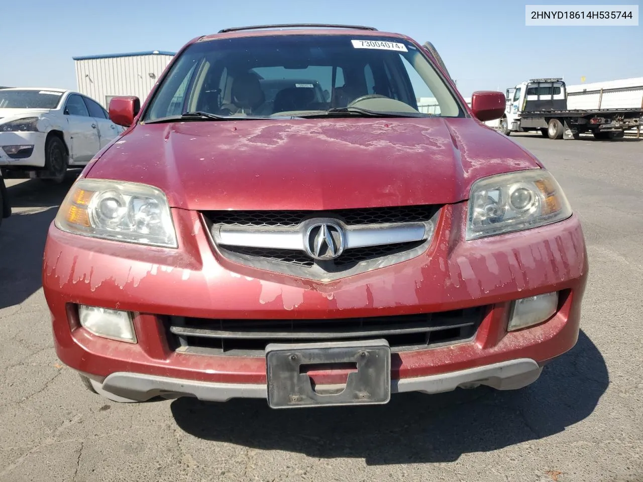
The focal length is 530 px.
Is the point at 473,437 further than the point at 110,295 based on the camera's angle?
Yes

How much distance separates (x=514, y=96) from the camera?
25656mm

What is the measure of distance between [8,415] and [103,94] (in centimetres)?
3233

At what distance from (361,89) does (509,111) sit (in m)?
25.1

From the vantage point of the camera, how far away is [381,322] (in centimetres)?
174

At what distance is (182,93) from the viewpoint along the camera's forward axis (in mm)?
3018

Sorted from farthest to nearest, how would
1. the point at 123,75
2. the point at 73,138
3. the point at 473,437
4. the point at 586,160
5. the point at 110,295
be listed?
the point at 123,75
the point at 586,160
the point at 73,138
the point at 473,437
the point at 110,295

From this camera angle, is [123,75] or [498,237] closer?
[498,237]

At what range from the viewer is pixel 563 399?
2367 millimetres

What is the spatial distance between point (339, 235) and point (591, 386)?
159 cm

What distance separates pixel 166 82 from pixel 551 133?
2218 centimetres

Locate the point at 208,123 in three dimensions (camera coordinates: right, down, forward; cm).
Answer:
(-54, -56, 251)

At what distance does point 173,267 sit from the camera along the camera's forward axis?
1.67 metres

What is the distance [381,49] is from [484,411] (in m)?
2.14

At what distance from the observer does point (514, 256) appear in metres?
1.76

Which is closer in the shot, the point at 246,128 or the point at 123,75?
the point at 246,128

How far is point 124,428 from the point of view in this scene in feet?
7.23

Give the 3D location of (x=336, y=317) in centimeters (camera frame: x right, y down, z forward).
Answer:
(5, 23, 163)

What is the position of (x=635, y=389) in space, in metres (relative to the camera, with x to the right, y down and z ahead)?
(1.44, 0.68, 2.44)

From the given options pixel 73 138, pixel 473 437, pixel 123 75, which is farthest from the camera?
pixel 123 75

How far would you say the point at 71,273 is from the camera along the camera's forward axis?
1.75m

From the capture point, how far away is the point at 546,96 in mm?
24422

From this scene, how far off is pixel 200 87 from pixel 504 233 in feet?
6.62
